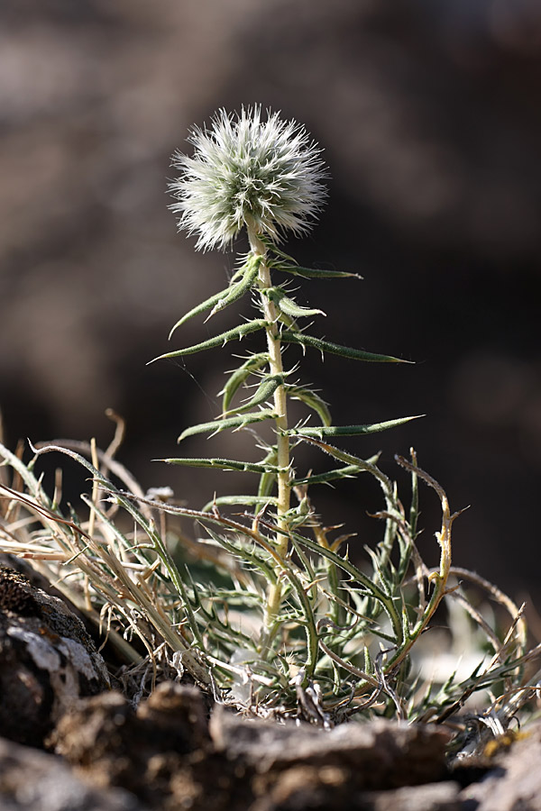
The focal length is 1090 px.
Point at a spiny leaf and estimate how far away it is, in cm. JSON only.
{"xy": [349, 429], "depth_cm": 27.2}
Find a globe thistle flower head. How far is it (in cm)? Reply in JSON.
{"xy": [248, 179], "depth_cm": 27.8}
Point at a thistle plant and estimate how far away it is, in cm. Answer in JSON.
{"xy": [265, 206], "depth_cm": 28.1}
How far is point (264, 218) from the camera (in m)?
0.28
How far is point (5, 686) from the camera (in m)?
0.24
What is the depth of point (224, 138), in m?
0.29
